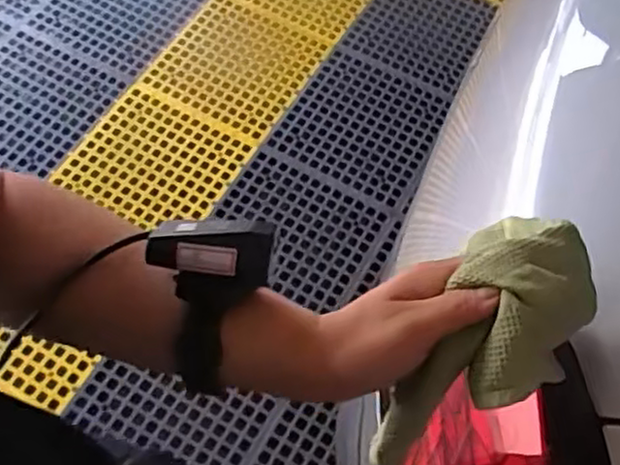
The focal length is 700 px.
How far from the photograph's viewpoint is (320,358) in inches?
15.47

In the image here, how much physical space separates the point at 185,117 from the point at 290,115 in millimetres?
276

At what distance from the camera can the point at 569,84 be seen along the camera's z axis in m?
1.17

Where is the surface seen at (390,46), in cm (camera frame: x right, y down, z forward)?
(23.5, -54.1, 200.2)

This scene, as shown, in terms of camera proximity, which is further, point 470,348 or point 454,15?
point 454,15

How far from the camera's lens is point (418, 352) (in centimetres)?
38.6

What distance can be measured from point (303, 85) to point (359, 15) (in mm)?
333

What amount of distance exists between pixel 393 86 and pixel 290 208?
0.49 meters

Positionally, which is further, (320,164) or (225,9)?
(225,9)

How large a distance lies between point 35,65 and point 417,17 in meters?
1.09

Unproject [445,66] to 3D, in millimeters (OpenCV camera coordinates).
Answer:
(394, -484, 2003)

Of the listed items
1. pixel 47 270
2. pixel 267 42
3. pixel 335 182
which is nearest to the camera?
pixel 47 270

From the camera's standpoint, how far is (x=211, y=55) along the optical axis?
197.1 cm

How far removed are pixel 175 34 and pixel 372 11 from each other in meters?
0.58

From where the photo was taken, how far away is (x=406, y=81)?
1.96 meters

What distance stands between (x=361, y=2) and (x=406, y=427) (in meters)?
1.86

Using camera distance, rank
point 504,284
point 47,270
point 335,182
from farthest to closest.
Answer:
point 335,182
point 47,270
point 504,284

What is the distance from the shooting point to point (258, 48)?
78.69 inches

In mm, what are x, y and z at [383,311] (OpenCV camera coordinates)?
(41, 44, 389)

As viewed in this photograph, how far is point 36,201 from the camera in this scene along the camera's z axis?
420mm

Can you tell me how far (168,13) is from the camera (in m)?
2.05

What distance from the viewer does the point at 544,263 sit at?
0.39m

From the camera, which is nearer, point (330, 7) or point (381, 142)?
point (381, 142)
